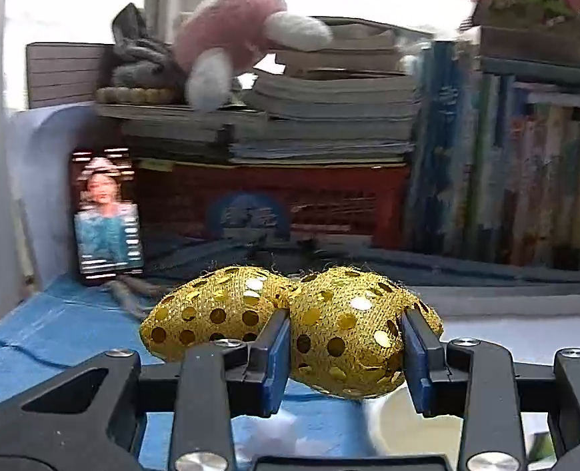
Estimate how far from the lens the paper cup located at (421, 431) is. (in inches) 9
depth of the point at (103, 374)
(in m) 0.09
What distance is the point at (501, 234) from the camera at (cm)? 62
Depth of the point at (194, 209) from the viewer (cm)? 63
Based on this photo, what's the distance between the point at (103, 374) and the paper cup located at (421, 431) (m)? 0.19
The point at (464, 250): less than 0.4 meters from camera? no
